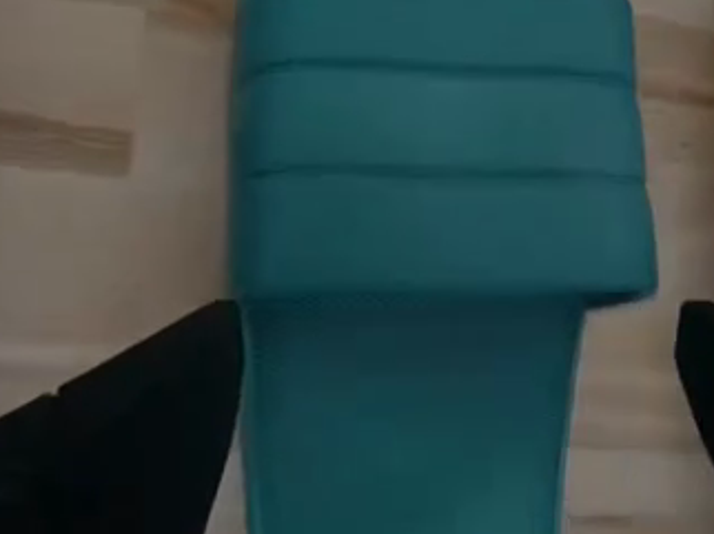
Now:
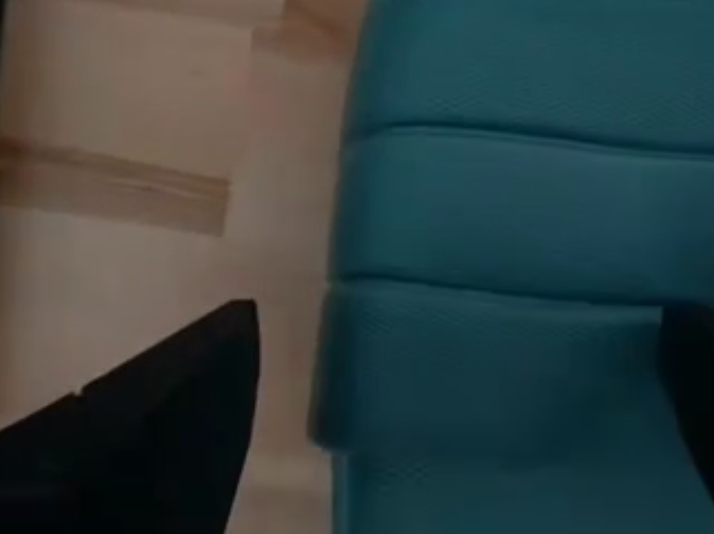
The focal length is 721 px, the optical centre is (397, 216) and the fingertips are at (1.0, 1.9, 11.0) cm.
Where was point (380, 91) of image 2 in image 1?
[260, 44]
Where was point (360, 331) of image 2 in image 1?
[259, 214]
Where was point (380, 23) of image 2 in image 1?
out of view
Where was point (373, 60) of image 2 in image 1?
[252, 23]
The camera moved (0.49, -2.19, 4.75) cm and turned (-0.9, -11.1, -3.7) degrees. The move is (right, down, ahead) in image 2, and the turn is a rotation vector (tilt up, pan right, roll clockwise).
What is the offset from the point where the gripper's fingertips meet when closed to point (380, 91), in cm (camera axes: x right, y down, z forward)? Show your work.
In image 1: (260, 44)
Lens distortion: small
With the camera's turn undone = (260, 44) rotated by (0.9, 11.1, 3.7) degrees = (412, 31)
Shift in y = 31 - 91 = -60 px
Pixels from centre = 31 - 216 = -185 px
Depth = (focal length * move down - pixels from centre * move ahead) / shift = (721 * (-2.19) - (-185) * 4.75) / (-60) = (-1578.99 - (-878.75)) / (-60) = -700.24 / (-60) = 11.7 cm
Right of the camera = (x - centre x) * depth / focal length = (380 - 397) * 11.7 / 721 = -0.3 cm
Down from the camera = (y - centre y) * depth / focal length = (91 - 216) * 11.7 / 721 = -2.0 cm
Offset = (right, down, depth) - fingertips = (-0.3, -2.0, 11.7) - (1.0, 1.9, 11.0) = (-1.3, -3.9, 0.7) cm
Is that point where the fingertips would close? no
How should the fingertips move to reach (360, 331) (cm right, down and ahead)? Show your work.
In image 1: (259, 214)
Lens distortion: small
With the camera's turn undone = (259, 214) rotated by (0.9, 11.1, 3.7) degrees = (401, 199)
Shift in y = 199 - 331 = -132 px
Pixels from centre = 199 - 216 = -17 px
Depth = (focal length * move down - pixels from centre * move ahead) / shift = (721 * (-2.19) - (-17) * 4.75) / (-132) = (-1578.99 - (-80.75)) / (-132) = -1498.24 / (-132) = 11.4 cm
Right of the camera = (x - centre x) * depth / focal length = (360 - 397) * 11.4 / 721 = -0.6 cm
Down from the camera = (y - centre y) * depth / focal length = (331 - 216) * 11.4 / 721 = 1.8 cm
Offset = (right, down, depth) - fingertips = (-0.6, 1.8, 11.4) - (1.0, 1.9, 11.0) = (-1.6, -0.1, 0.4) cm
Is that point where the fingertips would close? yes
